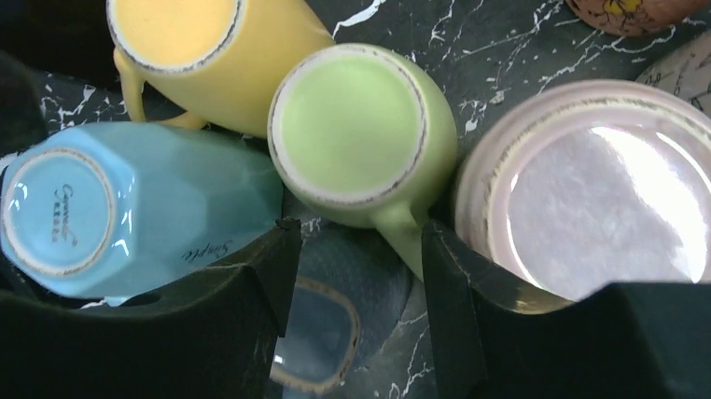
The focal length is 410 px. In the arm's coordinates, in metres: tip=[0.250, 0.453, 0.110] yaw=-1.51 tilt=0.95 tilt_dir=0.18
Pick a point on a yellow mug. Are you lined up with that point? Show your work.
Yellow mug: at (215, 28)
Going straight down, the gripper lands at: (358, 227)
Offset right in the image: about -0.049 m
Offset up in the image: about 0.071 m
Image right, in the arm's axes = (cos(yaw), sin(yaw)) = (cos(-1.51), sin(-1.51)) = (0.061, -0.998)
Image up, in the arm's axes = (-sin(yaw), cos(yaw)) = (0.998, 0.061)
Move = offset right * image right + offset up * image up = -0.049 * (0.061, -0.998) + 0.071 * (0.998, 0.061) = (0.068, 0.053) m
Goal = tip + move = (0.250, 0.453) + (0.068, 0.053) = (0.318, 0.506) m
Length of the move = sqrt(0.068^2 + 0.053^2) = 0.086 m
Lined up (within 0.02 m)? 0.086 >= 0.02, so no
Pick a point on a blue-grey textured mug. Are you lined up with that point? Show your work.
Blue-grey textured mug: at (353, 275)
Going straight down, the gripper lands at: (358, 227)
Offset right in the image: about -0.009 m
Offset up in the image: about -0.023 m
Image right, in the arm's axes = (cos(yaw), sin(yaw)) = (cos(-1.51), sin(-1.51)) = (0.061, -0.998)
Image up, in the arm's axes = (-sin(yaw), cos(yaw)) = (0.998, 0.061)
Move = offset right * image right + offset up * image up = -0.009 * (0.061, -0.998) + (-0.023) * (0.998, 0.061) = (-0.024, 0.008) m
Goal = tip + move = (0.250, 0.453) + (-0.024, 0.008) = (0.226, 0.461) m
Length of the move = sqrt((-0.024)^2 + 0.008^2) = 0.025 m
Lined up (within 0.02 m)? 0.025 >= 0.02, so no
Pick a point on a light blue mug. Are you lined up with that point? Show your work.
Light blue mug: at (138, 199)
Going straight down, the gripper lands at: (358, 227)
Offset right in the image: about -0.076 m
Offset up in the image: about 0.011 m
Image right, in the arm's axes = (cos(yaw), sin(yaw)) = (cos(-1.51), sin(-1.51)) = (0.061, -0.998)
Image up, in the arm's axes = (-sin(yaw), cos(yaw)) = (0.998, 0.061)
Move = offset right * image right + offset up * image up = -0.076 * (0.061, -0.998) + 0.011 * (0.998, 0.061) = (0.006, 0.077) m
Goal = tip + move = (0.250, 0.453) + (0.006, 0.077) = (0.256, 0.530) m
Length of the move = sqrt(0.006^2 + 0.077^2) = 0.077 m
Lined up (within 0.02 m)? 0.077 >= 0.02, so no
